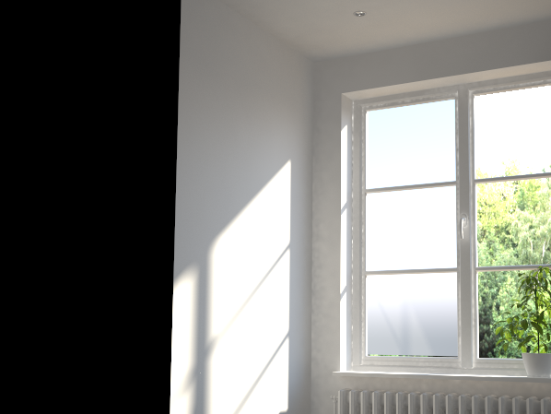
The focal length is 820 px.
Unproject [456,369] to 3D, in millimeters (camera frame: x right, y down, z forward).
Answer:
(937, 839, 4186)

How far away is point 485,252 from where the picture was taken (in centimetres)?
1187

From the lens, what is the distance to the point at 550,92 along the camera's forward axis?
12.2m

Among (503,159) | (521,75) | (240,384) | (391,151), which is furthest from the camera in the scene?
(503,159)

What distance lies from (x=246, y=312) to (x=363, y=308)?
88cm

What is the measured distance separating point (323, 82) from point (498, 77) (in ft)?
3.16

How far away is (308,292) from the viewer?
4464 mm

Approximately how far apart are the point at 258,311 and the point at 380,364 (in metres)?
0.85

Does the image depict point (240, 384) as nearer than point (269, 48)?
Yes

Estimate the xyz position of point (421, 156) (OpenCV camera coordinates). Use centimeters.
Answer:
(80, -28, 451)

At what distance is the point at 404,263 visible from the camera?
4457mm

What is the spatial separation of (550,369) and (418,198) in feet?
3.84

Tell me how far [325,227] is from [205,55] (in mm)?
1249

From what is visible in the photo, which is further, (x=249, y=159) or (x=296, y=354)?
(x=296, y=354)

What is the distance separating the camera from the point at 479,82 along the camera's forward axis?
172 inches

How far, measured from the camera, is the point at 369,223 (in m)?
4.60

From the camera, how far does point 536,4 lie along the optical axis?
3.89 metres

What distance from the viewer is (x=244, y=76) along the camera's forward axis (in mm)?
4050

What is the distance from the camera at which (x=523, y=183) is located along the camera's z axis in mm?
12048

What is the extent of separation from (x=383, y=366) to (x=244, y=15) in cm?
197

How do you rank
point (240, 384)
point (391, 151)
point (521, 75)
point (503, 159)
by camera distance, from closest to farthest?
point (240, 384)
point (521, 75)
point (391, 151)
point (503, 159)

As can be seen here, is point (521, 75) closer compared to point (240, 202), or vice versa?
point (240, 202)

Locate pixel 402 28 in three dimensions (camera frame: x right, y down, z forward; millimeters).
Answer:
(643, -904, 4200)
